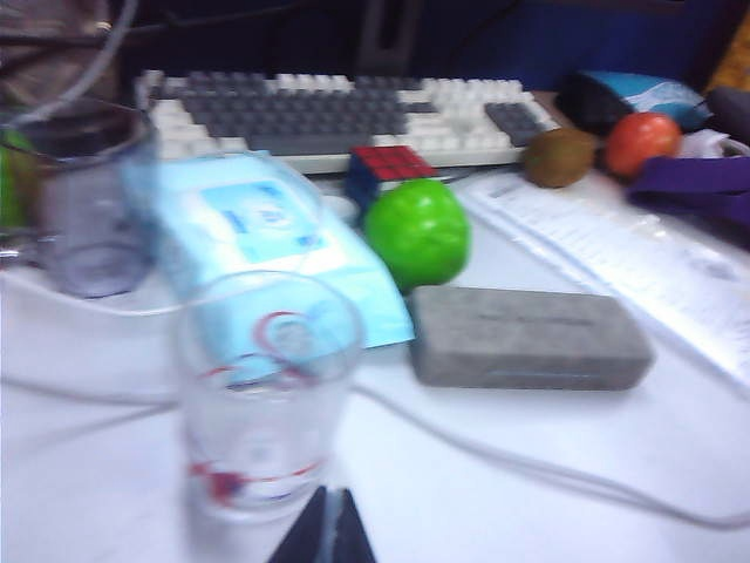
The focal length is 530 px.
* **the green fruit at column 417, row 231–the keyboard at column 302, row 117 distance:** 22.4 cm
* **the green fruit at column 417, row 231 width estimate:** 6.4 cm
* **measured depth of the green fruit at column 417, row 231:** 35.5 cm
